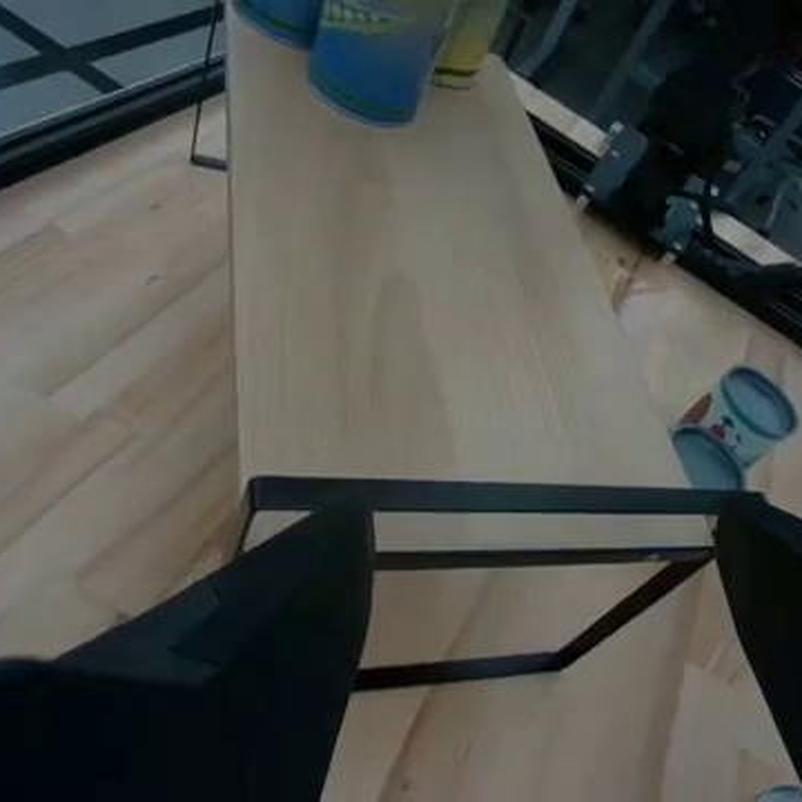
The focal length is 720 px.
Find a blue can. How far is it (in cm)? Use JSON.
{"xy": [382, 34], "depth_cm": 35.7}
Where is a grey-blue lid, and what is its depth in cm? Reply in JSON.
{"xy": [714, 468], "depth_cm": 49.8}
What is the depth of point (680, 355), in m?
0.662
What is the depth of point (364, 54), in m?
0.363
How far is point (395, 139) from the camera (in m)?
0.402
